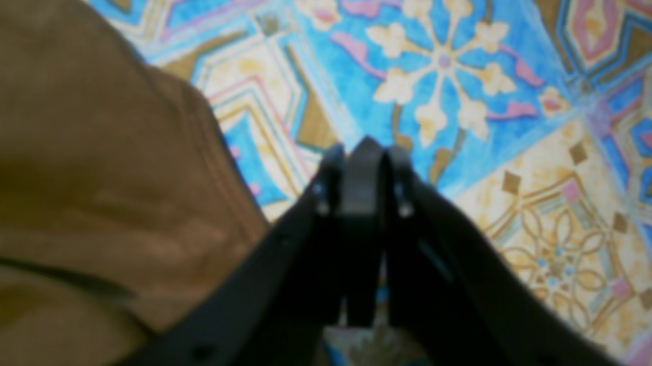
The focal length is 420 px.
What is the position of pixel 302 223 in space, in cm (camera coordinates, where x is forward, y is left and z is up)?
(8.6, 0.4, -0.8)

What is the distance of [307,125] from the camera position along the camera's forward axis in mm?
142

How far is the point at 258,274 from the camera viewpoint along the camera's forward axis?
7.3cm

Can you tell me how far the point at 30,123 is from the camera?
0.124m

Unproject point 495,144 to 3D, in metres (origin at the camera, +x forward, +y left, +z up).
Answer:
(0.154, -0.064, 0.015)

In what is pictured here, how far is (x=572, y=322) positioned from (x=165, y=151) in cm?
15.7

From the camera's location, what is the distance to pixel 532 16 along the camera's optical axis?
16.4 centimetres

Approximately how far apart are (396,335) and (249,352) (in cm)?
9.0

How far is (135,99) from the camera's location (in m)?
0.133

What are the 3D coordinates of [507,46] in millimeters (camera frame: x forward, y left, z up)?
(160, -71, 53)

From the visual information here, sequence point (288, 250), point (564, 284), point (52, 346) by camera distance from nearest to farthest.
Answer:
1. point (288, 250)
2. point (52, 346)
3. point (564, 284)

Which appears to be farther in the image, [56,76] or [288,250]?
[56,76]

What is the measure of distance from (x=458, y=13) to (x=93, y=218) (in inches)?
5.52

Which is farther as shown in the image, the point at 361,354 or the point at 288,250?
the point at 361,354

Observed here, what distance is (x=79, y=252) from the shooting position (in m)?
0.118

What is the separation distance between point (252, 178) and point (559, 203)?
0.117 metres

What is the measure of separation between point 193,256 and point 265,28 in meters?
0.077

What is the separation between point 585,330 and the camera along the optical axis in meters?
0.150

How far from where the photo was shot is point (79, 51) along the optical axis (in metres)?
0.133

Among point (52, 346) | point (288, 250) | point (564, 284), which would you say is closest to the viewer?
point (288, 250)

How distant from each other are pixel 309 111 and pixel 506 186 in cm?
7.8

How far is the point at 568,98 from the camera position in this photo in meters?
0.162

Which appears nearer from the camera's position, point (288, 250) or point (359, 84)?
point (288, 250)
